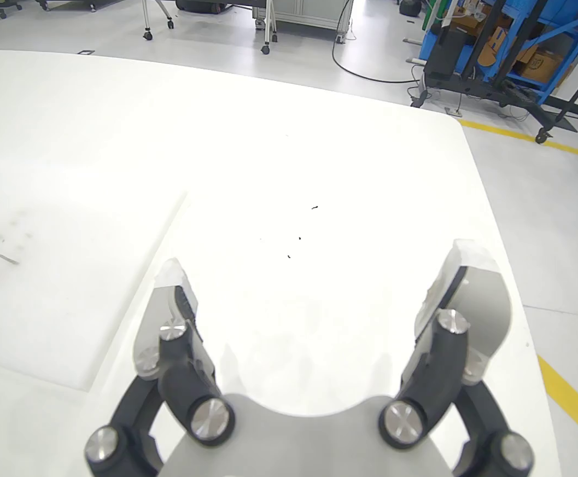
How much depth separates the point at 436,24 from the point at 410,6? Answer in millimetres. Approximately 1142 millimetres.
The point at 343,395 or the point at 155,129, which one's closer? The point at 343,395, I think.
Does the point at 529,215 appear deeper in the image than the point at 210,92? yes
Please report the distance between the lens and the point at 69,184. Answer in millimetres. 283 millimetres, roughly.
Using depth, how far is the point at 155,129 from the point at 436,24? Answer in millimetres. approx 3200 millimetres
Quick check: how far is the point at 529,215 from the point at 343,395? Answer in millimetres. They're about 1698 millimetres apart.
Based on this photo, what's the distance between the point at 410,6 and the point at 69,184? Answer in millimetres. Somewhere around 4974 millimetres.
